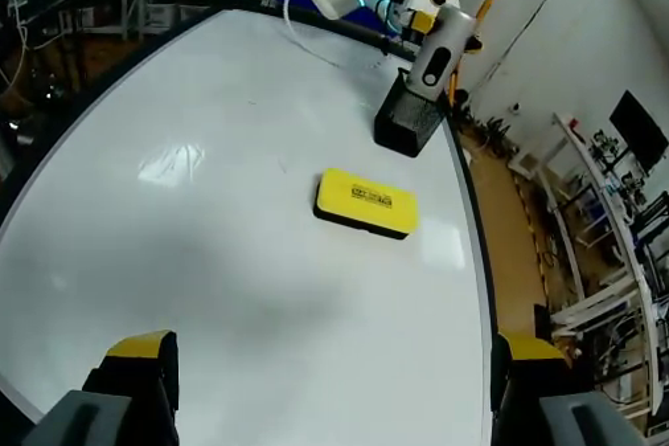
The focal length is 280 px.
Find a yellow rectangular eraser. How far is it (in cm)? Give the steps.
Pixel: (349, 200)
Opposite edges: (317, 190), (417, 218)
Apparent size = sqrt((417 - 317)^2 + (218 - 190)^2) = 104 px
Real size ≈ 11.2 cm
Depth = focal length * real size / apparent size = 280 * 11.2 / 104 = 30.2 cm
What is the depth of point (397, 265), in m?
0.28
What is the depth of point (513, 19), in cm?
160.6
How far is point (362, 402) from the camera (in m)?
0.20
